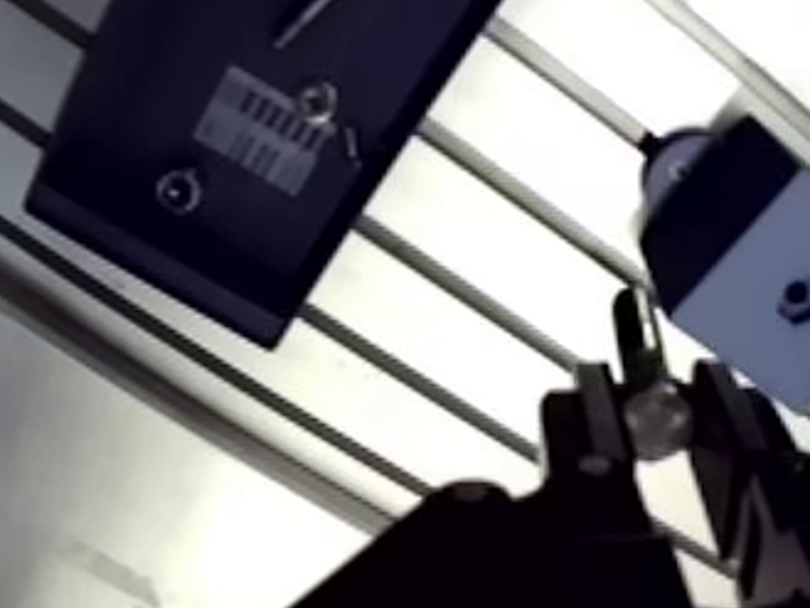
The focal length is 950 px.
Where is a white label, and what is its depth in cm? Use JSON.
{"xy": [257, 134], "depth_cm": 37.2}
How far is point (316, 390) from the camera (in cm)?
43.5
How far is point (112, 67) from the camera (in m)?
0.357
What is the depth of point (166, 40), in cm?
35.3
